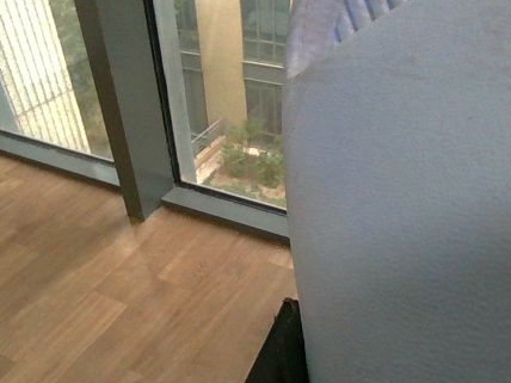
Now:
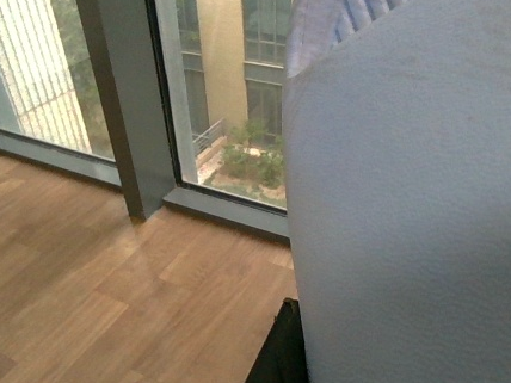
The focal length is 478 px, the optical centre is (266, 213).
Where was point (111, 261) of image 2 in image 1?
[110, 261]
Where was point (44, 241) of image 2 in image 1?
[43, 241]
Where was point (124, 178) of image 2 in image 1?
[123, 178]
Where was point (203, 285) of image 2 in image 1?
[202, 285]
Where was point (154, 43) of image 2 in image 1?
[152, 43]
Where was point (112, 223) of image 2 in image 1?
[111, 223]
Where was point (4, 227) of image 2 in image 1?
[2, 227]
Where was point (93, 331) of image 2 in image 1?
[92, 331]
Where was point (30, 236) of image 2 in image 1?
[29, 237]
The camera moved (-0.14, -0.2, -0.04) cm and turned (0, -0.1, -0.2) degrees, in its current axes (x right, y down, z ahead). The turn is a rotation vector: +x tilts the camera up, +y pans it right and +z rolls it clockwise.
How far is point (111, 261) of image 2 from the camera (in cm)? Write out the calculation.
Match in image 1: (110, 261)
Lens distortion: small
Without the rotation = (110, 261) rotated by (0, 0.1, 0.2) degrees = (111, 260)
Disparity in y = 260 - 261 = -1 px, too small to triangulate
Estimated depth: about 113.2 cm
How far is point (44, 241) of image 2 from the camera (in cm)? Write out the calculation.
Match in image 1: (43, 241)
Lens distortion: small
Without the rotation = (43, 241) rotated by (0, 0.1, 0.2) degrees = (44, 240)
Disparity in y = 240 - 241 = -1 px, too small to triangulate
Estimated depth: about 119.9 cm
